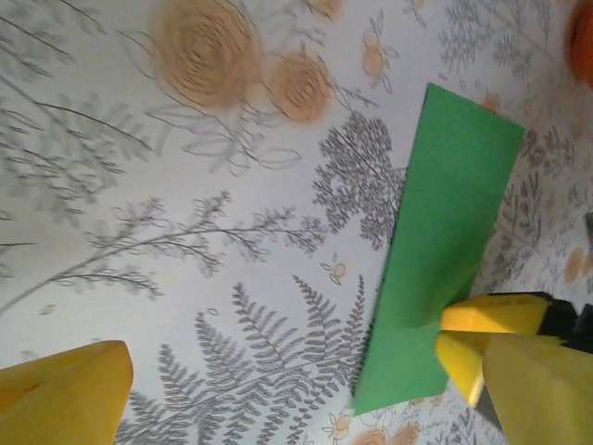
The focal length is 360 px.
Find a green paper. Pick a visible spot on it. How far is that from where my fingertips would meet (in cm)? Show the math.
Where the fingertips would meet: at (306, 355), depth ≈ 9.4 cm
Green paper: at (466, 147), depth ≈ 22.4 cm
Forward = object depth - fingertip depth = 22.4 - 9.4 = 13.0 cm
Right of the fingertips ≈ 10.2 cm
Down from the fingertips ≈ -8.1 cm
Distance = sqrt(forward^2 + right^2 + down^2) = sqrt(13.0^2 + 10.2^2 + (-8.1)^2) = 18.4 cm
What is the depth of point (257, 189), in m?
0.151
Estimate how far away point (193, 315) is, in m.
0.147
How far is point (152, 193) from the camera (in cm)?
12.9
